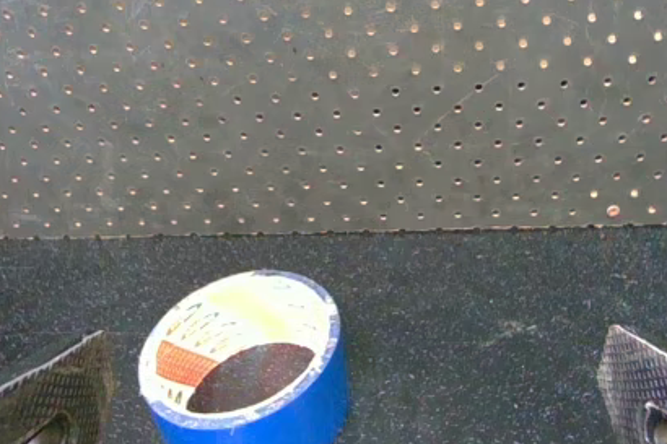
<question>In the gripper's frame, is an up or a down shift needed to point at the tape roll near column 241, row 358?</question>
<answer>down</answer>
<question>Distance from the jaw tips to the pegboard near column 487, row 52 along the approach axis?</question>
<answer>23.8 centimetres</answer>
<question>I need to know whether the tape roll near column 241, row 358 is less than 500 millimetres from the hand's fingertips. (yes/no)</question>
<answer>yes</answer>
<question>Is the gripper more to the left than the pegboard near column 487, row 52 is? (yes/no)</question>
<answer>yes</answer>
